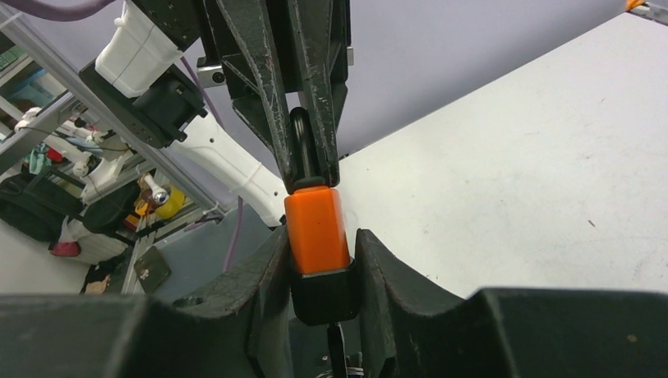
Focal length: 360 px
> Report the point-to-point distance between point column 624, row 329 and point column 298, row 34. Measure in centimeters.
12.0 centimetres
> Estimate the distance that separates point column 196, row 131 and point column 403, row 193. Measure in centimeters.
38.7 centimetres
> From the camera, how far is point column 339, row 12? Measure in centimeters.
15.7 centimetres
